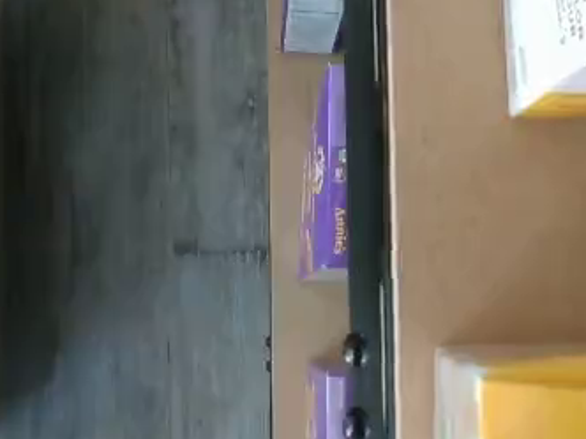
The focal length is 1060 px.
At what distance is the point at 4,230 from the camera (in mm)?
974

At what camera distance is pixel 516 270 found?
0.255 m

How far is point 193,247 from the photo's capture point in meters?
0.984

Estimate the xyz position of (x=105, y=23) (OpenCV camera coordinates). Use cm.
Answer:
(-17.3, -18.2, 100.2)

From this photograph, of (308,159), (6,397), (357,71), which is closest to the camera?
(357,71)

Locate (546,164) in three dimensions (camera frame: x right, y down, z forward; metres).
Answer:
(0.062, -0.013, 0.258)

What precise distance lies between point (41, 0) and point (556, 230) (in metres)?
0.825

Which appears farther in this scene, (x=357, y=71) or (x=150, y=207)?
(x=150, y=207)

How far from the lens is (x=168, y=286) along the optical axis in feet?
3.209

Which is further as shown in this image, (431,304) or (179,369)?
(179,369)

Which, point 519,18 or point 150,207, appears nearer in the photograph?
point 519,18

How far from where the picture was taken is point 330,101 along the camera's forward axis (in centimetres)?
72.5

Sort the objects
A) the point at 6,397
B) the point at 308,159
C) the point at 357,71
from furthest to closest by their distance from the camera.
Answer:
the point at 6,397 > the point at 308,159 > the point at 357,71

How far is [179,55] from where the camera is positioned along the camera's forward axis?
100.4 cm

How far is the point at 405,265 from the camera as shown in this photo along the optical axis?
0.253m

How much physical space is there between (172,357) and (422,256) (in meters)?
0.739

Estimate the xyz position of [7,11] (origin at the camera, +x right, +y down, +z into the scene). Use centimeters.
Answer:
(-25.8, -19.0, 99.7)

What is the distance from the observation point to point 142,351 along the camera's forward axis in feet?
3.181

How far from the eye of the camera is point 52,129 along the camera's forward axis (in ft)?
3.239

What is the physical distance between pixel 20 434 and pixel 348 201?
0.718 meters

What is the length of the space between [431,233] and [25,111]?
789 millimetres

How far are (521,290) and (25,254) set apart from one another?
77.6 centimetres

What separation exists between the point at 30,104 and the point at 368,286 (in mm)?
749
